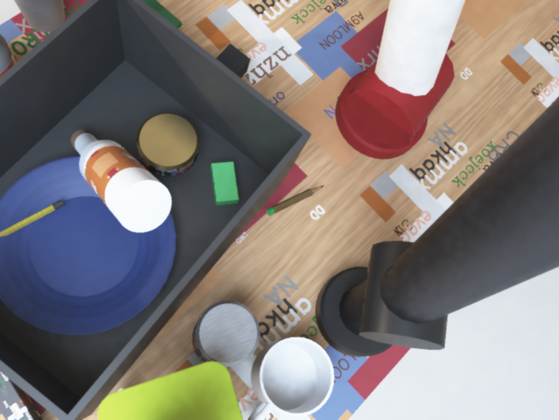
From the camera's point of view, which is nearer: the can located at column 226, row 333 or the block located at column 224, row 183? The can.
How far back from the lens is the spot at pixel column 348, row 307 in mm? 711 mm.
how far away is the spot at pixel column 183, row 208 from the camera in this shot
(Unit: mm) 782 mm.
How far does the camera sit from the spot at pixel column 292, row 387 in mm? 742 mm.
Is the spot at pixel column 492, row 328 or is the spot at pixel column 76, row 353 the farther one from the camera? The spot at pixel column 492, row 328.
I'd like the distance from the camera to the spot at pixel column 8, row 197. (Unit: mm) 721 mm.
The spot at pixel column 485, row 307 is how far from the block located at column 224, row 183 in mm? 1056 mm.
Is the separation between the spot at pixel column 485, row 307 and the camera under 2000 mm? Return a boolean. True
